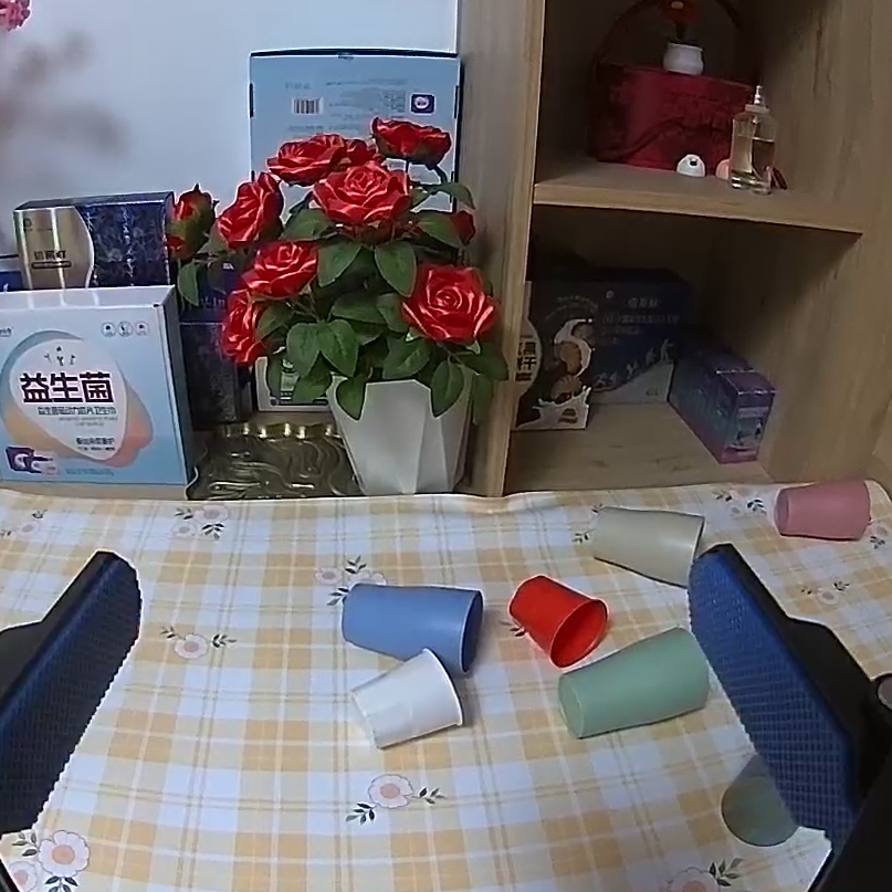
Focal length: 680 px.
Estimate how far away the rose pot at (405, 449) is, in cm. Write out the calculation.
True span ≈ 13.4 cm
Edges: (342, 437), (464, 437)
Span in pixels = 464 − 342 = 122 px
Depth = focal length × true span / span in pixels = 680 × 13.4 / 122 = 74.7 cm
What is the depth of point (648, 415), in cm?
101.3
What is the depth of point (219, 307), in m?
0.859
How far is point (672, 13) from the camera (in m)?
0.769
